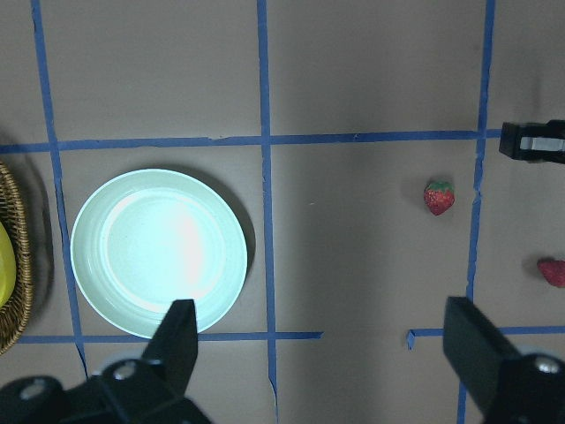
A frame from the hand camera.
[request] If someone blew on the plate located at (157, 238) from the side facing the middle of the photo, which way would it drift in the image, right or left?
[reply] Left.
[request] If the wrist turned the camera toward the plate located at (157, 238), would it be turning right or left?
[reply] Left.
